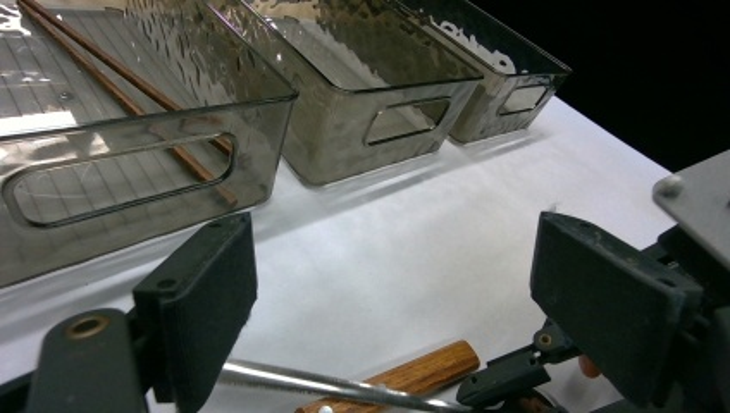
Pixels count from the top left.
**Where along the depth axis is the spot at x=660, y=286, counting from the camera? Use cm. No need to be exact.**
6

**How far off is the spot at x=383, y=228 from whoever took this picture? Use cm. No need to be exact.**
25

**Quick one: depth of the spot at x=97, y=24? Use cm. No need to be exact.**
31

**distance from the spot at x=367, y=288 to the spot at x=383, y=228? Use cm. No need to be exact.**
5

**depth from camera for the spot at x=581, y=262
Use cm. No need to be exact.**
8

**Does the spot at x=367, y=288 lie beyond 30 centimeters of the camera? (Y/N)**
N

